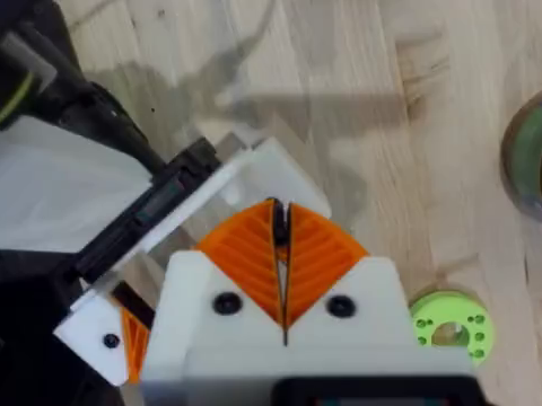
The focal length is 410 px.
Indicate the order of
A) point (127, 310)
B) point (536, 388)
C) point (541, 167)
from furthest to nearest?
1. point (536, 388)
2. point (541, 167)
3. point (127, 310)

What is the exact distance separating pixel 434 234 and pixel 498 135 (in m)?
0.111

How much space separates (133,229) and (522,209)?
1.212ft

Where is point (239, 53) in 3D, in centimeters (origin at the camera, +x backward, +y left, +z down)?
(-37.8, 2.8, -13.8)

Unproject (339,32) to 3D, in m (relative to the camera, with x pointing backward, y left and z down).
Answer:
(-0.372, -0.062, -0.155)

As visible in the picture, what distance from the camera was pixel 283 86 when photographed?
1.258ft

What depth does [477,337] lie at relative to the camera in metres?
0.417

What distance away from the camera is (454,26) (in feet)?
1.209

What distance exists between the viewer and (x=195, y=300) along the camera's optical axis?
141mm

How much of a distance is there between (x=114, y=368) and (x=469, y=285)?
0.343 meters

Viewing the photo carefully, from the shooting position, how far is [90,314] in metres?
0.244

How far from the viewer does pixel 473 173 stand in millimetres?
397

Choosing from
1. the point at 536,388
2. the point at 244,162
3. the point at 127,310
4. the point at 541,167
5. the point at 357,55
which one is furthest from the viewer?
the point at 536,388

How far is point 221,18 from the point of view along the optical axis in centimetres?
37.1

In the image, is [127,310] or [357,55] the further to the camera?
[357,55]

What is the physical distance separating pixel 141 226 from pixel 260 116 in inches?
8.14

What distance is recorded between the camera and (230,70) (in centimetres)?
38.1

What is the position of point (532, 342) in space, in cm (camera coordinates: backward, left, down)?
(-43.4, -27.5, 14.7)

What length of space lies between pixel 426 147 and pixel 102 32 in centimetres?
32.0

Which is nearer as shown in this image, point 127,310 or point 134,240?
point 134,240

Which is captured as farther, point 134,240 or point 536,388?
point 536,388

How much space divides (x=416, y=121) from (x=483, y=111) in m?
0.063

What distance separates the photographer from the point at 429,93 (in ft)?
1.252
